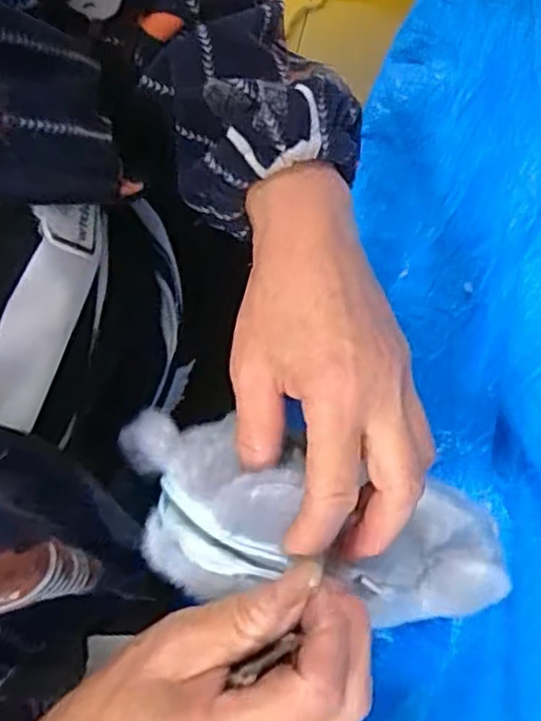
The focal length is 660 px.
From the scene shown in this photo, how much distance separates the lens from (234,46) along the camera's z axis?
277mm

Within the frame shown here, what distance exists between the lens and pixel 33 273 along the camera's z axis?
0.27 m

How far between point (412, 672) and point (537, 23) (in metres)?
0.43

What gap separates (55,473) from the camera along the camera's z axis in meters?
0.30

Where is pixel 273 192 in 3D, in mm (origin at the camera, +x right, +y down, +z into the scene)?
(2, -73, 276)

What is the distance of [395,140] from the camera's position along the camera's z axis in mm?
427

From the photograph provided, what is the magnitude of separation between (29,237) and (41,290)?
24 millimetres

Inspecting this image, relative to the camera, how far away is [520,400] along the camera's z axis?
39.9 centimetres

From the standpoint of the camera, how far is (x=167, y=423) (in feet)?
1.13

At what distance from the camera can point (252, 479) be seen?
0.928 ft

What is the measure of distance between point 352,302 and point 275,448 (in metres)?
0.07

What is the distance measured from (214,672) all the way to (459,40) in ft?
1.24

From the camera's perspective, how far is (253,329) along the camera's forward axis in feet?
0.90

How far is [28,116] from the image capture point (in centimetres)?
24.5

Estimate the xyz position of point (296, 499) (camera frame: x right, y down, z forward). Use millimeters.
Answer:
(13, 50, 280)

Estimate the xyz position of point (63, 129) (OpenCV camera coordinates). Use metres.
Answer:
(-0.079, -0.093, 0.261)
